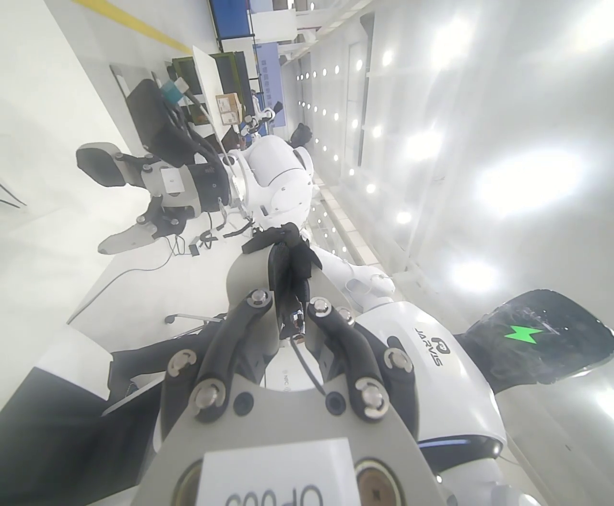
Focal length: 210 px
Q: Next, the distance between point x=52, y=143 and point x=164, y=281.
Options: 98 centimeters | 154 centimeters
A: 154 centimeters
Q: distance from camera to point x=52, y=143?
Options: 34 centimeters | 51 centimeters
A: 34 centimeters
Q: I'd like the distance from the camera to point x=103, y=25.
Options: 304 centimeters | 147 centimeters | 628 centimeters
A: 147 centimeters
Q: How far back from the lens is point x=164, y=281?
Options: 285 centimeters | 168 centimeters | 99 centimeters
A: 168 centimeters
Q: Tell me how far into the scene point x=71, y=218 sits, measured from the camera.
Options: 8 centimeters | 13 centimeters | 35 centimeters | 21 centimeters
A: 35 centimeters
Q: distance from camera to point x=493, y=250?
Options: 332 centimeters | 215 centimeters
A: 332 centimeters
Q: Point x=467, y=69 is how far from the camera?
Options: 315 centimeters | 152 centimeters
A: 315 centimeters
